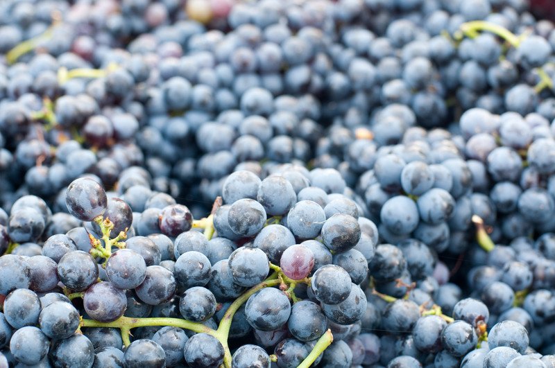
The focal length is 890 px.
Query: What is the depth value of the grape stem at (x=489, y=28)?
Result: The camera is 41.2 cm from the grape stem at (x=489, y=28).
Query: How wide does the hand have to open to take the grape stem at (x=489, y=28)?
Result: I'd say 0.4 cm.
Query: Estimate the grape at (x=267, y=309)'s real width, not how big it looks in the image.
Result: Probably around 1.5 cm.
